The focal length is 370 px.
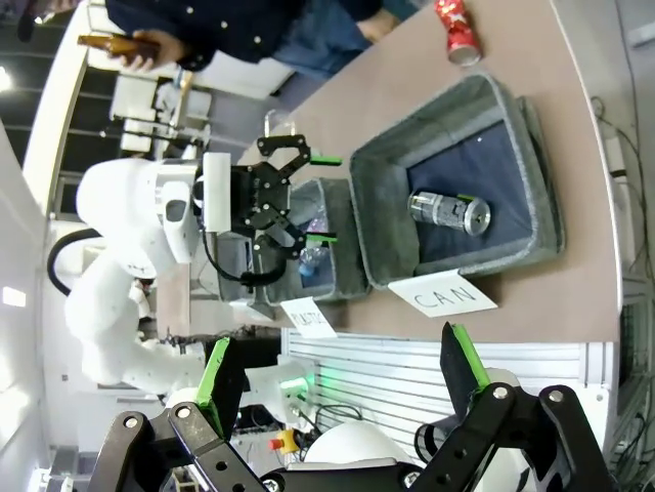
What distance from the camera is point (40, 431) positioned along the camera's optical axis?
3323 mm

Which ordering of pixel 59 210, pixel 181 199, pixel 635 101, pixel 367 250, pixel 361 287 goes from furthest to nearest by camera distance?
pixel 59 210 → pixel 635 101 → pixel 361 287 → pixel 367 250 → pixel 181 199

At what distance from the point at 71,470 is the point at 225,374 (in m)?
5.30

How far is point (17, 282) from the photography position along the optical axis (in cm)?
321.9

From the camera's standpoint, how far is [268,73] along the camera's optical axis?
2.93m

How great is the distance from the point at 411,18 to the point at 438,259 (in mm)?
472

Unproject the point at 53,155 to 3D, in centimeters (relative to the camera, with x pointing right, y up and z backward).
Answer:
(-361.2, 128.4, -387.4)

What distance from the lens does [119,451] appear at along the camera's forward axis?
80 mm

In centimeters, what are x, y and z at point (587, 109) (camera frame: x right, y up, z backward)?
(31.9, 17.6, -35.6)

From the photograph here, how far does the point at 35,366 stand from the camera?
357.8 cm

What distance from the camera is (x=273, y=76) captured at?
297.6cm

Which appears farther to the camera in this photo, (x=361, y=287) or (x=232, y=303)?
(x=232, y=303)

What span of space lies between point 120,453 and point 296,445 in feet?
3.82

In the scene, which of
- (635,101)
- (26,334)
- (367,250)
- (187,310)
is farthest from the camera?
(26,334)

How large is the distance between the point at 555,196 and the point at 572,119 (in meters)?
0.10

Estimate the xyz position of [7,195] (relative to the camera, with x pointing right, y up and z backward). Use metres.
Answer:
(-3.296, 0.592, -2.797)

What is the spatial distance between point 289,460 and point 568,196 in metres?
1.14

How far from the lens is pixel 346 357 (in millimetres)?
962

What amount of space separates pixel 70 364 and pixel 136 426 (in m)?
5.48

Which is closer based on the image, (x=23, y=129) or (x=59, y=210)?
(x=23, y=129)

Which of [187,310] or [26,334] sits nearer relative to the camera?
[187,310]

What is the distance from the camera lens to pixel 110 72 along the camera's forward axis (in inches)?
170.41

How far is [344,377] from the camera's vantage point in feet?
3.15
